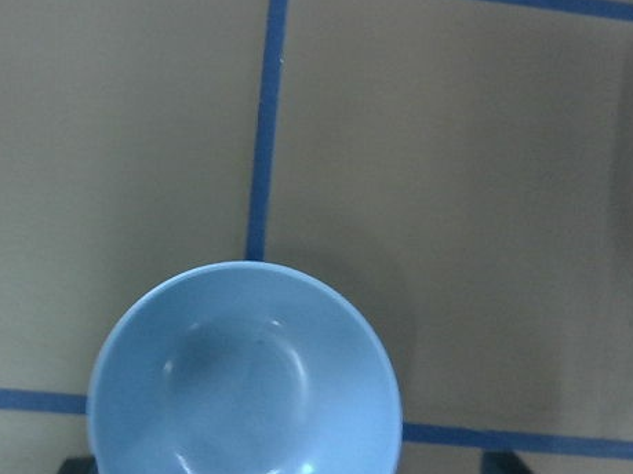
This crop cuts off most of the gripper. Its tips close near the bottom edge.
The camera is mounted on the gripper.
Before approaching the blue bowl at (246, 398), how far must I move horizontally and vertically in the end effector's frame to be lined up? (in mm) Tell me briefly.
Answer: Move the gripper 8 millimeters left and 41 millimeters down.
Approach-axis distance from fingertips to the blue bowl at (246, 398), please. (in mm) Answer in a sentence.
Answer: Moving straight along its axis, the tool tip reaches the level of the blue bowl after 159 millimeters.
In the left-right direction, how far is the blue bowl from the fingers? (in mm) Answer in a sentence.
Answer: The off-center distance of the blue bowl from the gripper centerline is 8 millimeters left.
